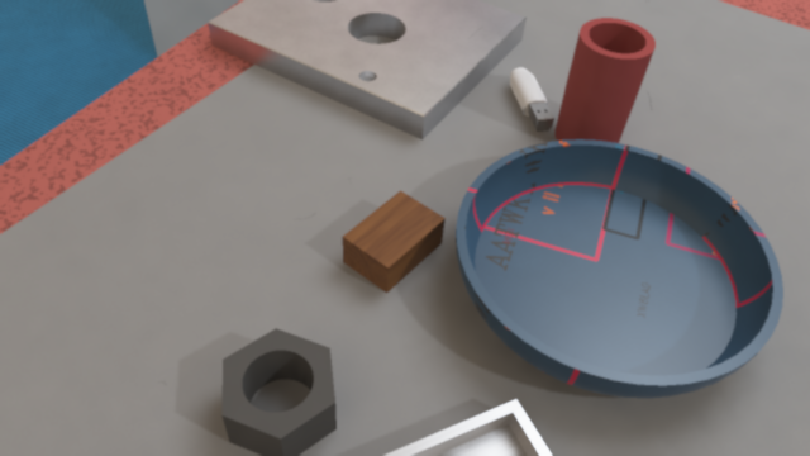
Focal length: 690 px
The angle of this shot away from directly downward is 43 deg.
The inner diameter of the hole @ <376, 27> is 1.1 inches.
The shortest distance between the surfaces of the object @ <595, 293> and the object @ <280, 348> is 2.0 inches.
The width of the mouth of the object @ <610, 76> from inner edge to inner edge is 0.9 inches.
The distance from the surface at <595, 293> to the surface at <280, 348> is 4.4 inches.
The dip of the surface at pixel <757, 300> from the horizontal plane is 73 deg.
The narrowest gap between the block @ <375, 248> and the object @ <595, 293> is 0.2 inches.
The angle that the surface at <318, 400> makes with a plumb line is 90 deg.
